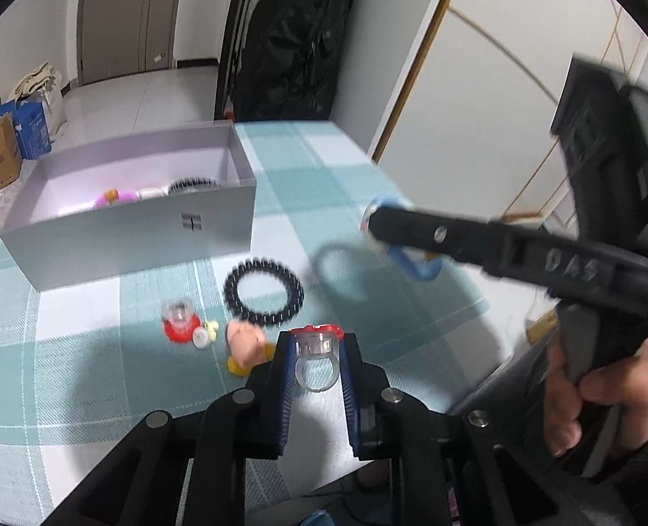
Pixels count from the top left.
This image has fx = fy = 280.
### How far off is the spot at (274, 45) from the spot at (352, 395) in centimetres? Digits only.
52.6

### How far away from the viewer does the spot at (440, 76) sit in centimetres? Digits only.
37.7

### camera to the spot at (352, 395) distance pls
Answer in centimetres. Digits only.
7.9

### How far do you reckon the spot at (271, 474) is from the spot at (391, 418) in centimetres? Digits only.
9.2

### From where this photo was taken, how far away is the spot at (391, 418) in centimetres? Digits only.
6.9

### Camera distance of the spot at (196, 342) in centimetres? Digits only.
14.7

